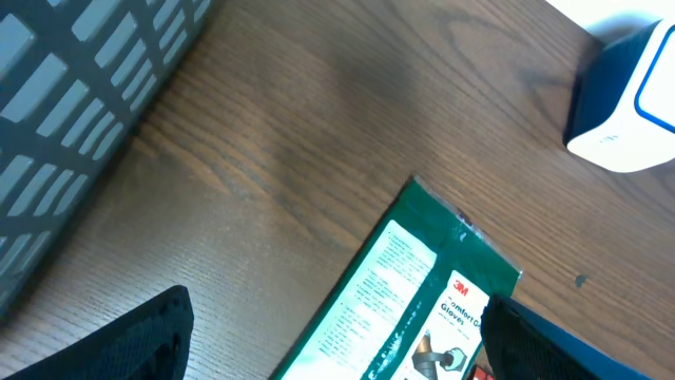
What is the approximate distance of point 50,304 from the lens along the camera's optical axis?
22.6cm

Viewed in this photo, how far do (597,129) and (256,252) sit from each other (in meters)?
0.33

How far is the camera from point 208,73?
0.895ft

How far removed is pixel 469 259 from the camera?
0.30 m

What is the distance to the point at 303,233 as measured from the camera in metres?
0.28

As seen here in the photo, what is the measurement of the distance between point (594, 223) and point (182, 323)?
1.338ft

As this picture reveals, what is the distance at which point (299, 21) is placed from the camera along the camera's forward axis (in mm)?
299

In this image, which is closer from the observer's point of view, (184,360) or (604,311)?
(184,360)

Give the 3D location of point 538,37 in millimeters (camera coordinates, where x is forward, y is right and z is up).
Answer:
(369, 215, 167)

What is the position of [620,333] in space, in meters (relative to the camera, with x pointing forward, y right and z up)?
(0.348, 0.287, -0.146)

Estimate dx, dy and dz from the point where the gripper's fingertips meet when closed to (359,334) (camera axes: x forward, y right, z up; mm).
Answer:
(166, 15, -76)

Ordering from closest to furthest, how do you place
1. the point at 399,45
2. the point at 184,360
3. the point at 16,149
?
the point at 184,360 → the point at 16,149 → the point at 399,45

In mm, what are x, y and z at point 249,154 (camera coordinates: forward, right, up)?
(273, -73, 29)

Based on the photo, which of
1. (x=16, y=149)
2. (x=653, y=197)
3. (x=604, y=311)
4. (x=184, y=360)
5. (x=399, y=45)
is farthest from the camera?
(x=653, y=197)

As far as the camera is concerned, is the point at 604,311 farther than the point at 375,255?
Yes

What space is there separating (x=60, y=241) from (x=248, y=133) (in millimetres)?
149

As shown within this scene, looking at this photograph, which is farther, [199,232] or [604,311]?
[604,311]

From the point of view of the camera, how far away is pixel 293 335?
0.26 meters

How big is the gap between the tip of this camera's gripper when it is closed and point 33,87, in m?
0.12

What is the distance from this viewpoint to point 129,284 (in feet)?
0.79

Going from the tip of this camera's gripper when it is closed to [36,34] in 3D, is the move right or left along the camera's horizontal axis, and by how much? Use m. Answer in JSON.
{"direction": "left", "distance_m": 0.091}

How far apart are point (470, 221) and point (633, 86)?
0.613ft

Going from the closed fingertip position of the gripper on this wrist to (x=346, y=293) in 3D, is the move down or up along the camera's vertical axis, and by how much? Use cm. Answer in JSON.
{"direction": "down", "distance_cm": 4.6}

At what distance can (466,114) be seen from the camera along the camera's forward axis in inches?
13.08

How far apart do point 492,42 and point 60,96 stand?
364 mm

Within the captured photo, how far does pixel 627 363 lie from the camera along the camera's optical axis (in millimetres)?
345

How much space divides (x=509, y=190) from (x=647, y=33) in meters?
0.19
